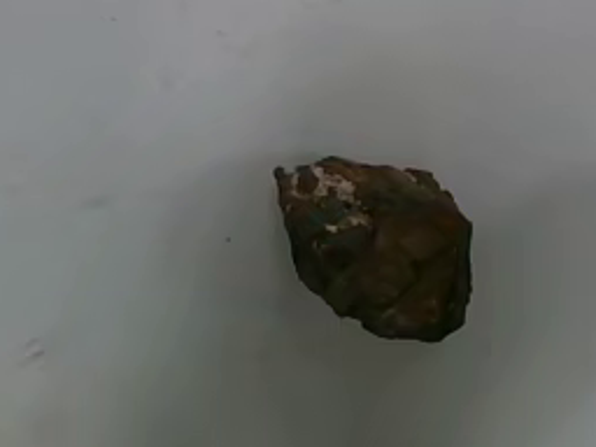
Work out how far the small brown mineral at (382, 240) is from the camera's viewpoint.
around 9.8 cm
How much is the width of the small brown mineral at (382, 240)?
around 1.9 cm
